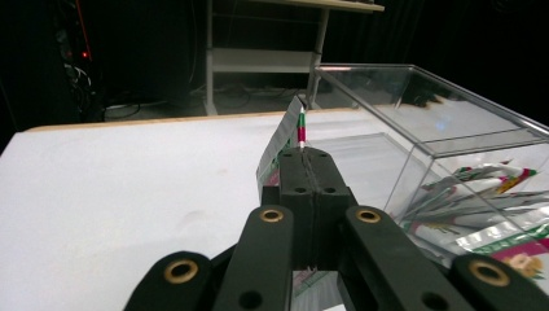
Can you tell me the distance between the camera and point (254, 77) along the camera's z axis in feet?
6.901

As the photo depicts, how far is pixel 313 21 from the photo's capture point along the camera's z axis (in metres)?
1.890

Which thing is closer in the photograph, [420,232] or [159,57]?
[420,232]

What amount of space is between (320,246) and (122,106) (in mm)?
1881

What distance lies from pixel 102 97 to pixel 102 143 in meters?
1.467

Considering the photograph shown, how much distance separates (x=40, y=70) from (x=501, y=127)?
135.0 cm

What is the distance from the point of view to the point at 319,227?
0.264 ft

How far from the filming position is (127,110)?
1653 mm

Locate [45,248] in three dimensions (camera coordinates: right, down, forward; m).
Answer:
(-0.180, 0.072, 0.219)

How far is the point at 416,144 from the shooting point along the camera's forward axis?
0.660 ft

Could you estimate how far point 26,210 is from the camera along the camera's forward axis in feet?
0.807

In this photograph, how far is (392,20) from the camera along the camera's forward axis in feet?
6.728

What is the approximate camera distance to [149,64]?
4.857 ft

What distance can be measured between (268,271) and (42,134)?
405 mm

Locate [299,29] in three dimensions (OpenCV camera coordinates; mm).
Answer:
(169, -854, 1890)

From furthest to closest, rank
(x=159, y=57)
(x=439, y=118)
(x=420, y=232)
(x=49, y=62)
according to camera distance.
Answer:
(x=159, y=57) > (x=49, y=62) > (x=439, y=118) > (x=420, y=232)

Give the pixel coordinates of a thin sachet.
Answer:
(285, 139)

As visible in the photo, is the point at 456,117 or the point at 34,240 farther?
the point at 456,117
